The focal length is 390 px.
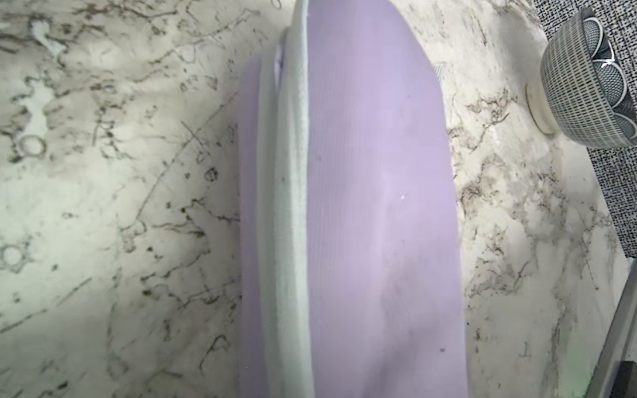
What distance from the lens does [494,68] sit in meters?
0.323

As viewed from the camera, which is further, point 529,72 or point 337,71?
point 529,72

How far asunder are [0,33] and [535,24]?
0.488 m

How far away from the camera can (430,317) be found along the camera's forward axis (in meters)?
0.126

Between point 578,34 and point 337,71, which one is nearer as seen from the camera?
point 337,71

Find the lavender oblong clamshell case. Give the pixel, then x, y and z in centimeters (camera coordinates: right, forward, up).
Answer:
(376,212), at (1.6, 10.6, -0.4)

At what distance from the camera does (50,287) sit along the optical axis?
0.308 feet

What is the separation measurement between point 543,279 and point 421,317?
216mm

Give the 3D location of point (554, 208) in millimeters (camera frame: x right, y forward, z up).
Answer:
(203, 339, -8)

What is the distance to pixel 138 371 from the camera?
102mm

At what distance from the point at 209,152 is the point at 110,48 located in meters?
0.040

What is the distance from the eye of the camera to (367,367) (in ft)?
0.292

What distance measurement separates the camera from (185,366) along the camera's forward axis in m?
0.110

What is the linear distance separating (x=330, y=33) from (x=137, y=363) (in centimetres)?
10.0

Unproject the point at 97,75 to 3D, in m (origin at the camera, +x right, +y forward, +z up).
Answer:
(-0.063, 0.113, 0.033)

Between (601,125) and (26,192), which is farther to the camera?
(601,125)

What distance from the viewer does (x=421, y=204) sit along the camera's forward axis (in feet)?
0.435

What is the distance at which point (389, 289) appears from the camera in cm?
10.7
